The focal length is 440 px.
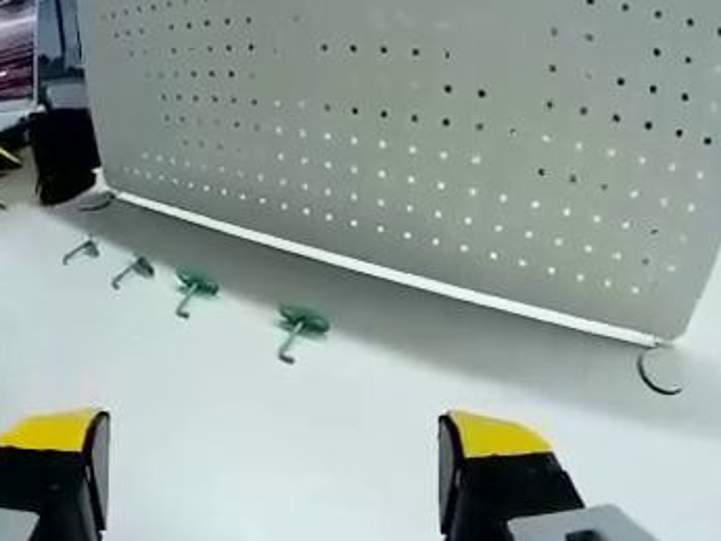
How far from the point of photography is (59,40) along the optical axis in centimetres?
347.0

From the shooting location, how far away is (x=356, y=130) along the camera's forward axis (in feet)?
1.160

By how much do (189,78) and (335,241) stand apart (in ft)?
0.736

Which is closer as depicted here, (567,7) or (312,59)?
(567,7)

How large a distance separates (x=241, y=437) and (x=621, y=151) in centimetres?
32.2

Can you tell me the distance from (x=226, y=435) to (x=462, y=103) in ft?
0.923

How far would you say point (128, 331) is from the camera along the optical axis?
0.331m

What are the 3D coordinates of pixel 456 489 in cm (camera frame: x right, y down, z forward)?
(2.4, 4.9, 9.0)

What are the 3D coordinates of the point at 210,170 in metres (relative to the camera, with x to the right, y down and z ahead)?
(-0.160, -0.107, 0.446)

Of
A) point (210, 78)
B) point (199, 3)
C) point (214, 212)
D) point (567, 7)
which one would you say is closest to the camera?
point (567, 7)

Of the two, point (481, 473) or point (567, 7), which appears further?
point (567, 7)

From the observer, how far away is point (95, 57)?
437 millimetres

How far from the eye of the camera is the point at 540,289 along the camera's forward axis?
356 millimetres

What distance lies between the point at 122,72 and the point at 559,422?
0.562 m

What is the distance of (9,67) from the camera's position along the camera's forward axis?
58.7 centimetres

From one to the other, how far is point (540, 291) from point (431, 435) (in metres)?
0.160

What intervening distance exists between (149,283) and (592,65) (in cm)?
41.9

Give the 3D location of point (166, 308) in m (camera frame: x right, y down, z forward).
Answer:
(-0.168, 0.036, 0.360)

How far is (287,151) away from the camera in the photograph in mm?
392

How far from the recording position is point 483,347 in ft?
1.115

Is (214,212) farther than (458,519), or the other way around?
(214,212)

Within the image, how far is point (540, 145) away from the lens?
0.975 feet

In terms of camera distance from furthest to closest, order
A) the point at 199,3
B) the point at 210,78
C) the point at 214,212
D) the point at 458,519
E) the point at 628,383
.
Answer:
the point at 214,212 → the point at 210,78 → the point at 199,3 → the point at 628,383 → the point at 458,519
